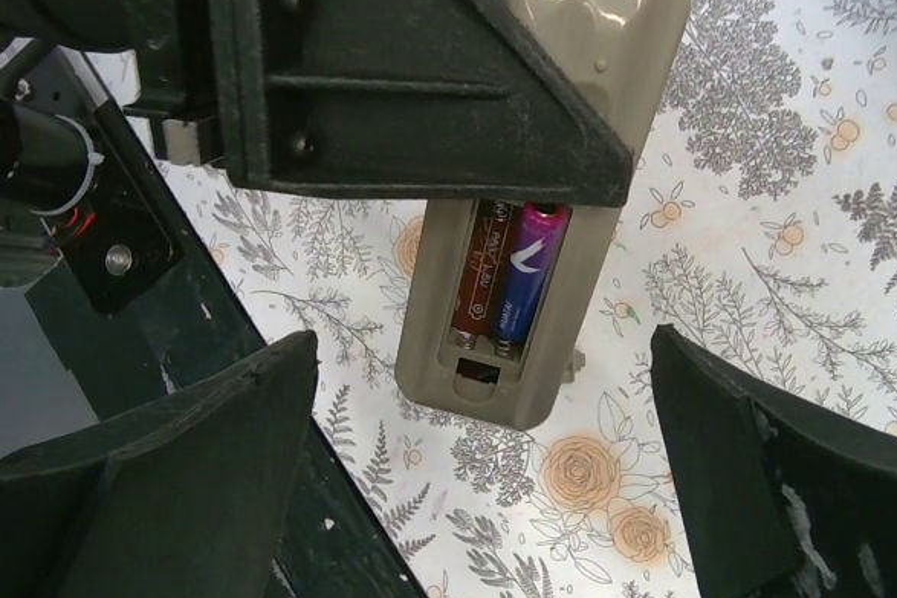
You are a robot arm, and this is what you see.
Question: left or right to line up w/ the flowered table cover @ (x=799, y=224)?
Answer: right

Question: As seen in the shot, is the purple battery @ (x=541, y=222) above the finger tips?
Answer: yes

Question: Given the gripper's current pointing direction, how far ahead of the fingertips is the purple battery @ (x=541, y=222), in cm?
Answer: 2.0 centimetres

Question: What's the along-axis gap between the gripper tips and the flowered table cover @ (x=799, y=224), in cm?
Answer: 13.1 centimetres

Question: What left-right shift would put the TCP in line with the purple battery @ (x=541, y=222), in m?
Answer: right by 0.014 metres

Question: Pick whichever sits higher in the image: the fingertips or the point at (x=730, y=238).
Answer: the point at (x=730, y=238)

